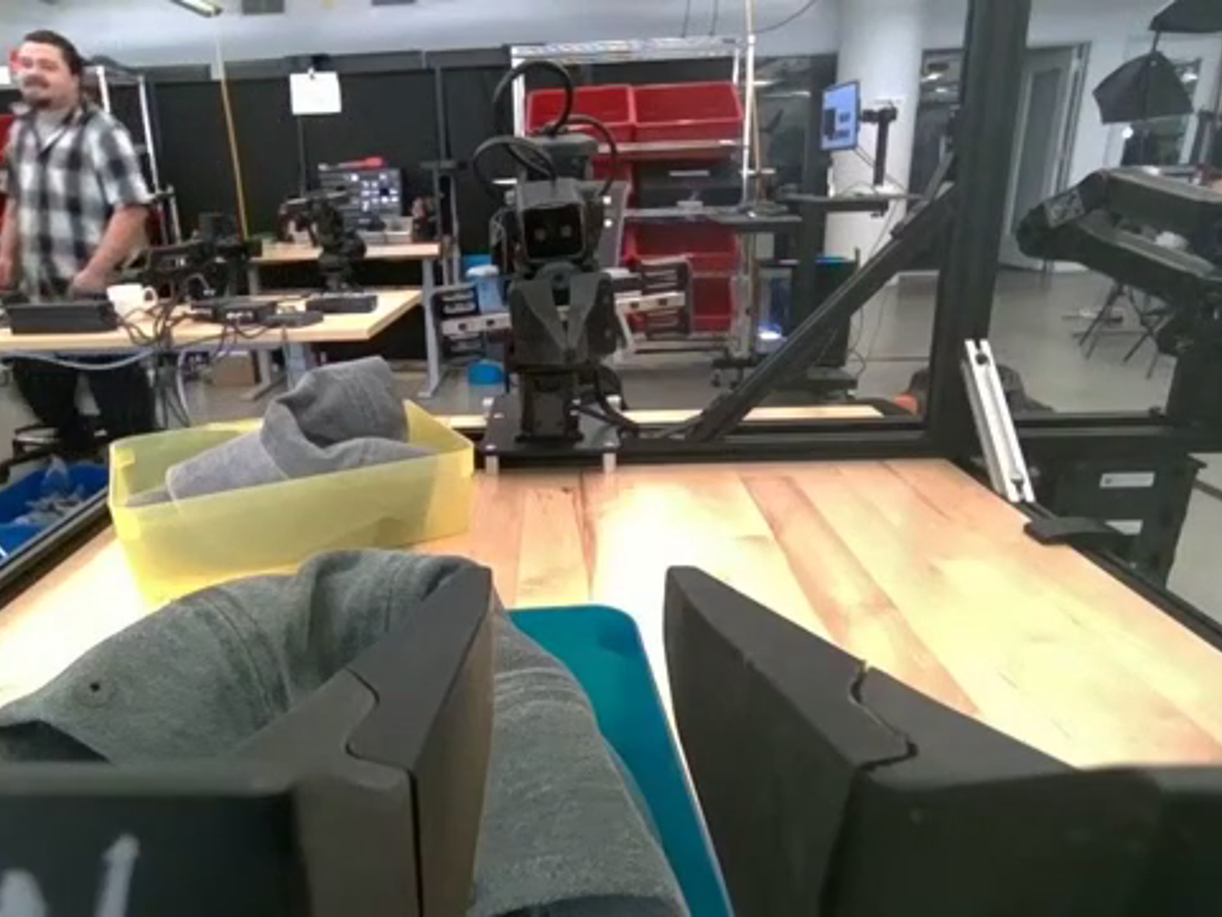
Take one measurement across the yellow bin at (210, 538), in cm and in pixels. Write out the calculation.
True size ≈ 26.5 cm
Opposite edges: (114, 528), (469, 444)
Size in pixels = √((469 - 114)² + (528 - 444)²) = 365 px
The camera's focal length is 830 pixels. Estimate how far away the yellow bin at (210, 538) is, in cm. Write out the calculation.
Depth = focal length · true size / size in pixels = 830 · 26.5 / 365 = 60.3 cm
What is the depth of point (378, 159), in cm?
520.8
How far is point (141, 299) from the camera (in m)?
2.615
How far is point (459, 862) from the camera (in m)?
0.081
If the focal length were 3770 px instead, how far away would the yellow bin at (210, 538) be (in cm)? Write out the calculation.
Depth = focal length · true size / size in pixels = 3770 · 26.5 / 365 = 273.7 cm
